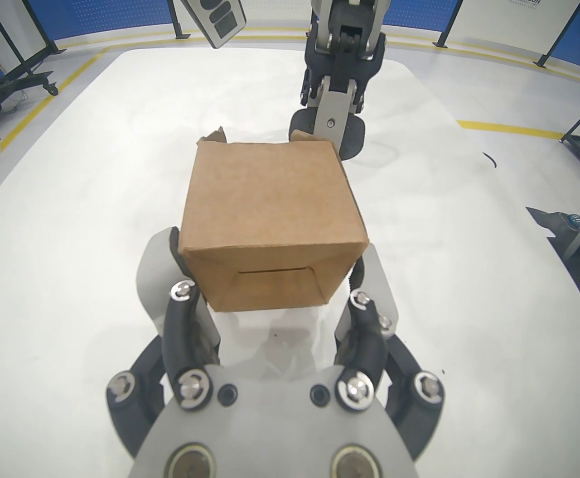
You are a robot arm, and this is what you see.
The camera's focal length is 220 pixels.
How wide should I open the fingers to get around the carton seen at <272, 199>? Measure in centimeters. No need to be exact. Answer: 8 centimeters
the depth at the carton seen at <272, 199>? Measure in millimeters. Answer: 103 millimeters
